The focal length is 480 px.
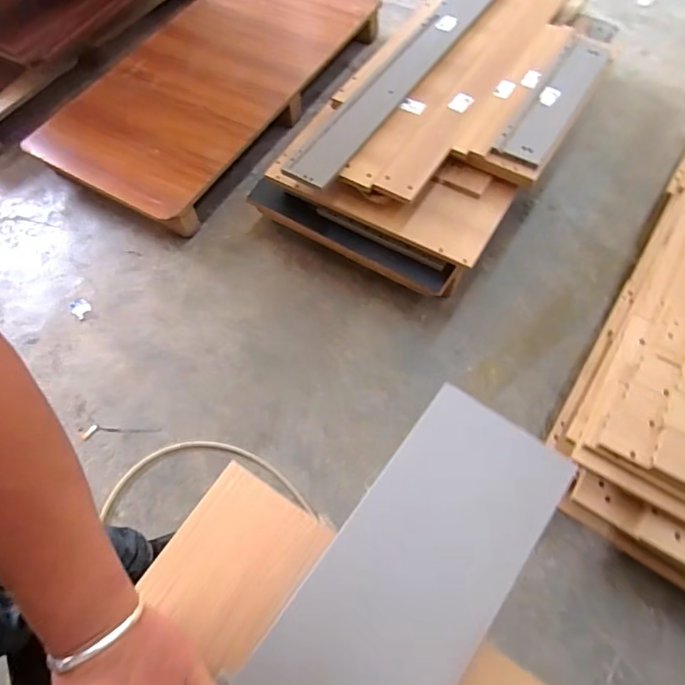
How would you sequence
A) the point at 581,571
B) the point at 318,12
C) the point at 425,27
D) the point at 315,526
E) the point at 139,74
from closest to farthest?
the point at 315,526 < the point at 581,571 < the point at 425,27 < the point at 139,74 < the point at 318,12

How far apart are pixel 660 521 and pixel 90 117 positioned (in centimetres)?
173.2

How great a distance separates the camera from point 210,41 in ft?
5.028

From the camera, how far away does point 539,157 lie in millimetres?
1126

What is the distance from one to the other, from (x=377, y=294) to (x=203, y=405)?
0.520 m

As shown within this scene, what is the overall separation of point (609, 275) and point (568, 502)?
2.181 feet

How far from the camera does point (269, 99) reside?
1.446 metres

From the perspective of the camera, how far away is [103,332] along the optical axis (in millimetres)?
1231

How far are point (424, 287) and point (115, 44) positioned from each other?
1306 millimetres

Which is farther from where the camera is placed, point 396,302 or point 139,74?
point 139,74

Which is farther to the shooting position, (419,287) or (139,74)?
(139,74)

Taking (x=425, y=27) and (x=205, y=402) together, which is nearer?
(x=205, y=402)

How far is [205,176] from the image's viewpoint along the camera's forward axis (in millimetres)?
1302

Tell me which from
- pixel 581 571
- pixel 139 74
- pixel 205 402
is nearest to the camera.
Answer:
pixel 581 571

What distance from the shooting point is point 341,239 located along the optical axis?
1.198m

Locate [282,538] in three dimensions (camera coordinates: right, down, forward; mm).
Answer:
(-50, 162, 395)

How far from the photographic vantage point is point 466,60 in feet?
4.157

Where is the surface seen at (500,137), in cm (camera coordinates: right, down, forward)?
(36.8, -47.7, 113.3)

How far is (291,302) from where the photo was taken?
127.1 centimetres

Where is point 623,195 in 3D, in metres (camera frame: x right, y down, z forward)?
(0.827, -0.434, 1.432)

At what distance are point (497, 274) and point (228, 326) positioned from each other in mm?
721

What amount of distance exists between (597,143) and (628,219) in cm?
33.3

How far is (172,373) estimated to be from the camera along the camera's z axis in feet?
3.881
